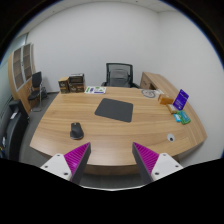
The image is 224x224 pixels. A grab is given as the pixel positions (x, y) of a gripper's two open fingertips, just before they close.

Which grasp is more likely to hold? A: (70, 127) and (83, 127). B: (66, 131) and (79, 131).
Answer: A

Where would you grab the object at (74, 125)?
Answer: [[70, 129], [84, 130]]

